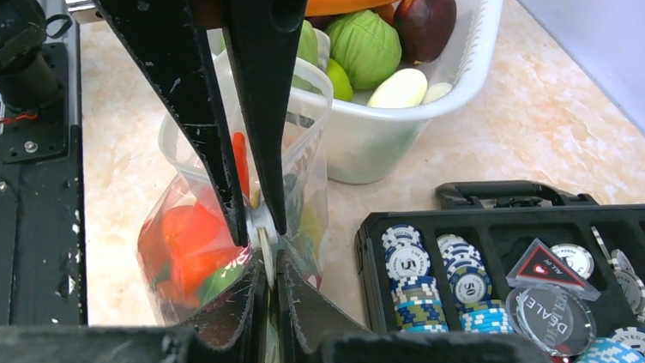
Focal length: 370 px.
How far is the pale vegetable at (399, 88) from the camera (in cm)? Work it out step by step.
Real span ≈ 6.1 cm
Edge pixels: (377, 88), (426, 88)
Apparent span = 426 − 377 = 49 px
Depth = focal length × real span ÷ apparent span = 370 × 6.1 ÷ 49 = 46.1 cm
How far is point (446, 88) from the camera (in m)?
0.423
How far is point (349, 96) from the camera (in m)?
0.436
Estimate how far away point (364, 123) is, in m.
0.304
